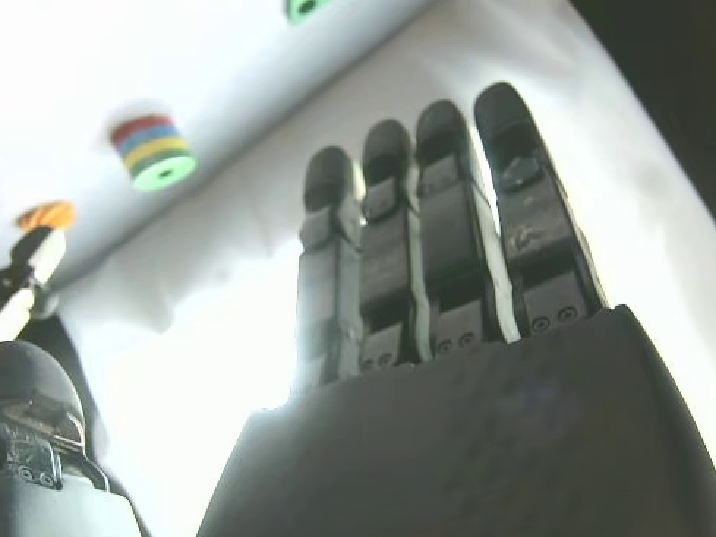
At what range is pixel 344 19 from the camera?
338mm

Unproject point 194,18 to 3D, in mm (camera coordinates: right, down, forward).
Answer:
(-85, -130, 259)

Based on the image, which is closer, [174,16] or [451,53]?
[174,16]

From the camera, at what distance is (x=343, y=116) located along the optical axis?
1.390 feet

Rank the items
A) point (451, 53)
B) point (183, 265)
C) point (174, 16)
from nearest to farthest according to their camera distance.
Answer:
point (174, 16) → point (451, 53) → point (183, 265)

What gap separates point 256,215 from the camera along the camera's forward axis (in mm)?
468

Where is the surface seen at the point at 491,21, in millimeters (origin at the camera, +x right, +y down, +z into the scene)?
(96, -179, 355)

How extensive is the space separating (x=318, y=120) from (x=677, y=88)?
274 millimetres

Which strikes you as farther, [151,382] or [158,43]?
[151,382]

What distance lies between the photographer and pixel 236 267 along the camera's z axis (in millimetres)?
481

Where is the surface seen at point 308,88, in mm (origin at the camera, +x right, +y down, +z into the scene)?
(-41, -150, 412)

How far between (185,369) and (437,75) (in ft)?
1.247

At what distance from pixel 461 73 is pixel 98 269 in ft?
1.429

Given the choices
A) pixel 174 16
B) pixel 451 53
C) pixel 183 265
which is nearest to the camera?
pixel 174 16

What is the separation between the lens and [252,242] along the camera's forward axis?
1.551 ft

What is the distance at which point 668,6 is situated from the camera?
32.2 centimetres

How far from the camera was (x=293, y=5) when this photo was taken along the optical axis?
27.9cm

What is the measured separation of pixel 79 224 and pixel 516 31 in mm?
390

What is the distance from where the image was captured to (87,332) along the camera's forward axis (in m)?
0.549

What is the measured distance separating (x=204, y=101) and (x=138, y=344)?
0.304 metres

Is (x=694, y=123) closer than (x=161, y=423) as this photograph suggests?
Yes

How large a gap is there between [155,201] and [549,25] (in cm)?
36.8

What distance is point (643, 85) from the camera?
0.330m
